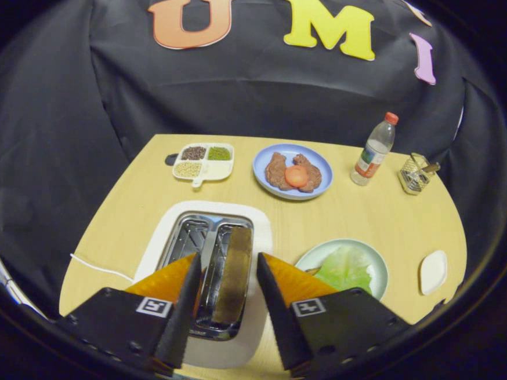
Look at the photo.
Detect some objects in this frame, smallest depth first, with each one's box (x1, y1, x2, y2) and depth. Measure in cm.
- green lettuce leaf: [315, 246, 371, 294], 23.8 cm
- clear plastic bottle: [351, 112, 399, 186], 32.0 cm
- red tomato slice: [285, 165, 309, 188], 42.6 cm
- brown meat patty: [293, 154, 322, 193], 43.4 cm
- brown meat patty: [265, 152, 294, 191], 45.3 cm
- white divided dish: [172, 143, 234, 188], 45.7 cm
- blue plate: [253, 144, 333, 200], 51.8 cm

